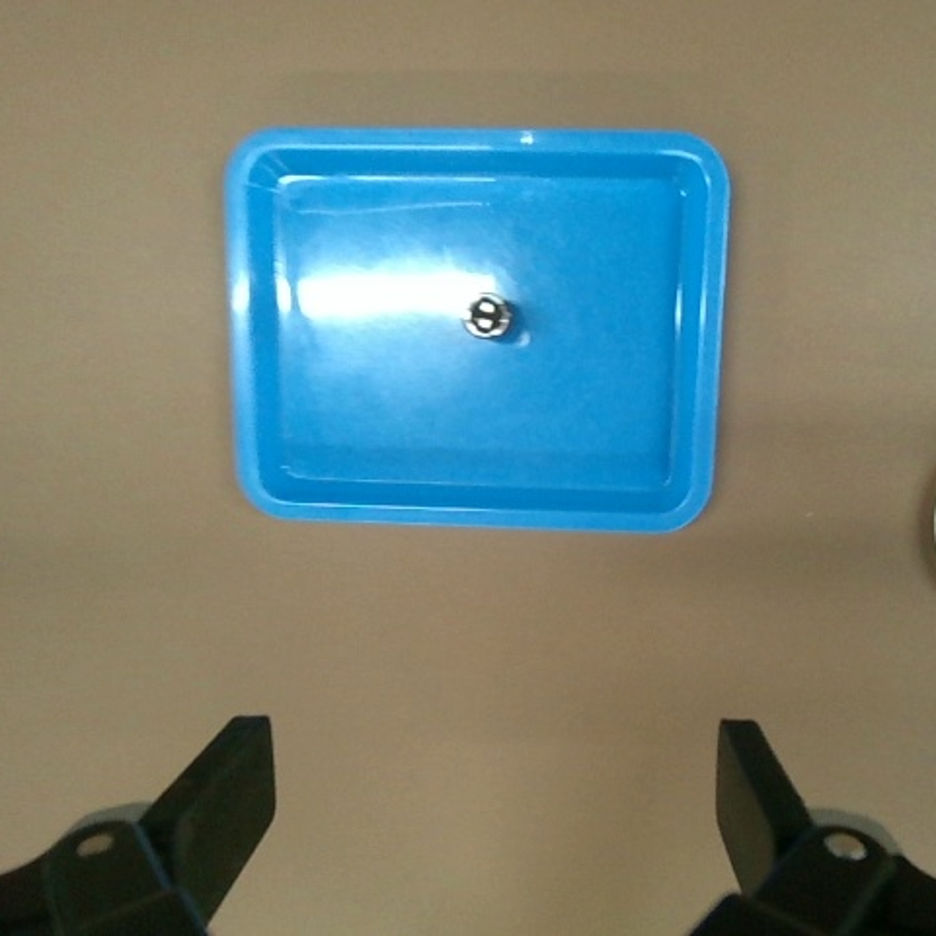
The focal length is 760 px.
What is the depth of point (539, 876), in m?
0.612
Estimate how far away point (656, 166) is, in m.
0.498
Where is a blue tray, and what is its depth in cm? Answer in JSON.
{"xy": [383, 410], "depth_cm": 55.1}
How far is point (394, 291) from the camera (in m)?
0.535
